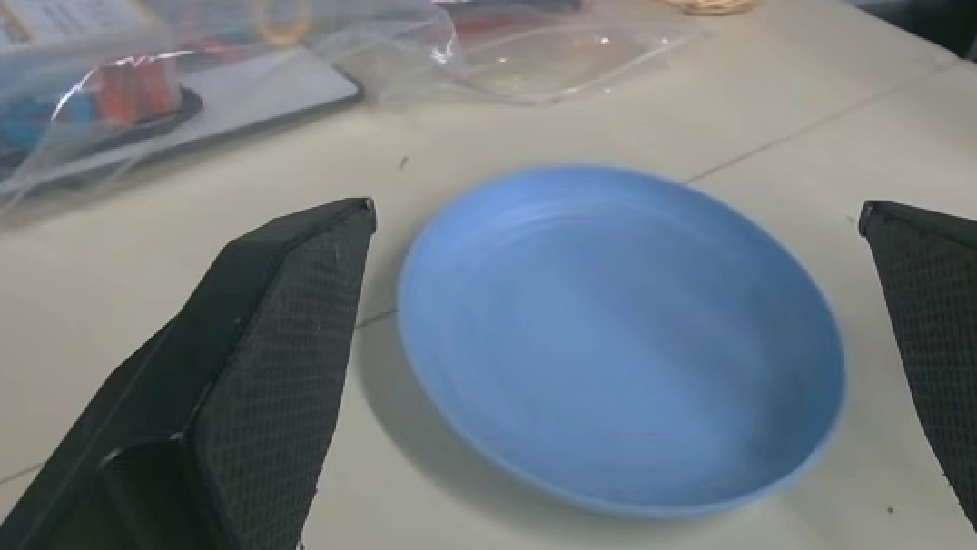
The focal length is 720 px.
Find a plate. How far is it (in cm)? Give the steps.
Location: (616, 340)
Opposite edges: (416, 238), (823, 441)
Apparent span = sqrt((823 - 416)**2 + (441 - 238)**2) = 455 px
True span ~ 18.3 cm
Distance = focal length * true span / apparent span = 720 * 18.3 / 455 = 29.0 cm
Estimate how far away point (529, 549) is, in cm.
23.4
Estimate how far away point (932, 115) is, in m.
0.561
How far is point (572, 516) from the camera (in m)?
0.245
